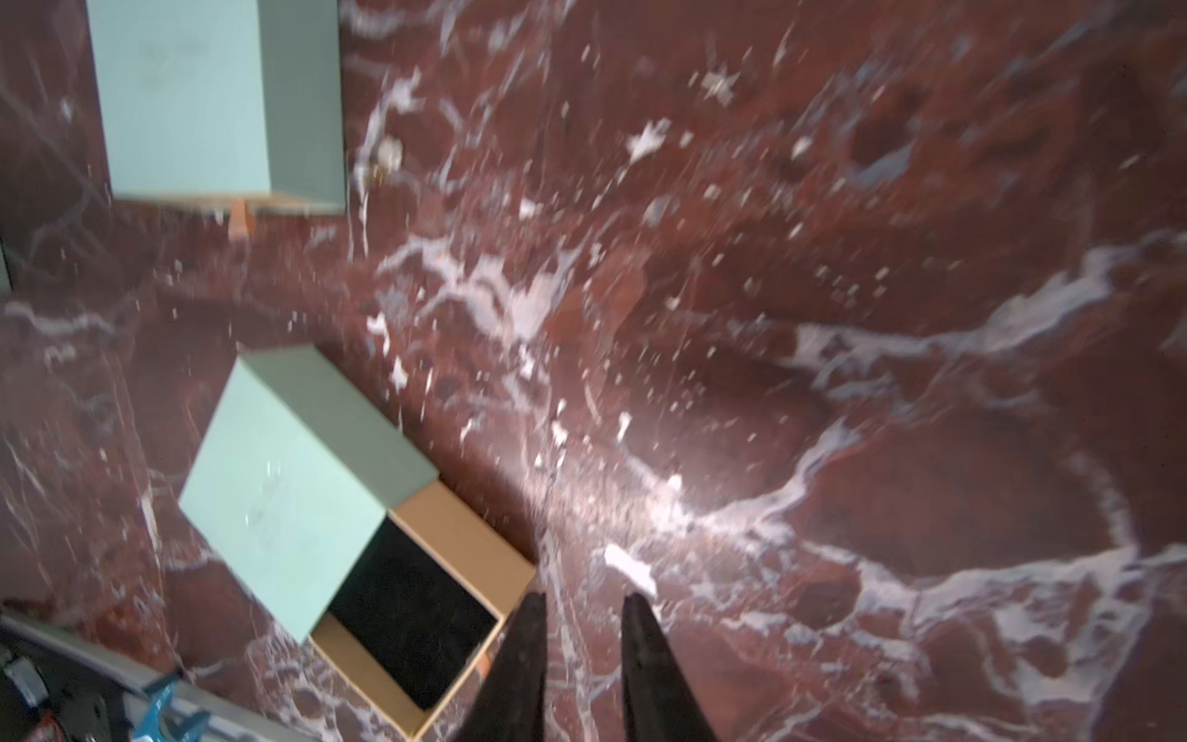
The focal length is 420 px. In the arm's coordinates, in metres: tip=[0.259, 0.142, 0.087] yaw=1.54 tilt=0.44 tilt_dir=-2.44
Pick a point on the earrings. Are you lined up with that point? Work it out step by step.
Earrings: at (389, 153)
Going straight down, the gripper lands at: (642, 477)
Offset right in the picture ≈ -0.110 m
Offset up in the picture ≈ 0.124 m
Picture right, in the arm's axes = (cos(yaw), sin(yaw)) = (cos(1.54), sin(1.54)) = (0.031, 1.000)
Picture up, in the arm's axes = (-sin(yaw), cos(yaw)) = (-1.000, 0.031)
Move = offset right × picture right + offset up × picture up = -0.110 × (0.031, 1.000) + 0.124 × (-1.000, 0.031) = (-0.127, -0.106) m
Target = tip + move = (0.259, 0.142) + (-0.127, -0.106) = (0.132, 0.036) m
Distance to move = √((-0.127)² + (-0.106)²) = 0.165 m
Lined up (within 0.02 m)? 0.165 ≥ 0.02, so no
